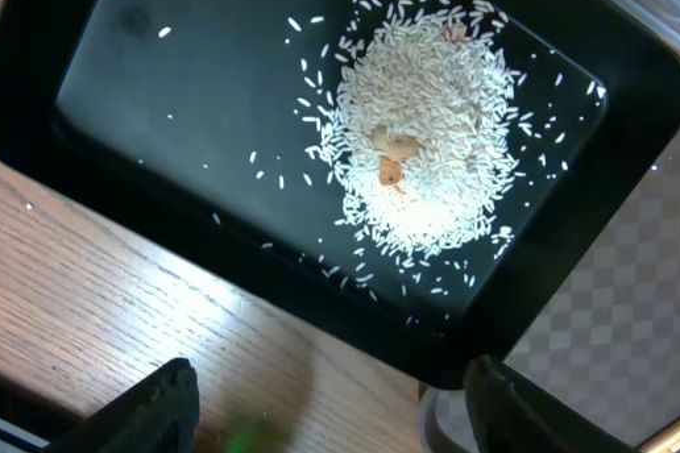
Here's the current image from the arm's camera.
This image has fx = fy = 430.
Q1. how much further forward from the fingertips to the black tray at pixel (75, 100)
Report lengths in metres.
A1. The forward offset of the black tray at pixel (75, 100) from the gripper's fingertips along the tool axis is 0.148 m.

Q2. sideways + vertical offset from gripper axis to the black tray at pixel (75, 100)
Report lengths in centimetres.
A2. The alignment correction needed for the black tray at pixel (75, 100) in gripper coordinates is 12.7 cm to the left and 3.6 cm up.

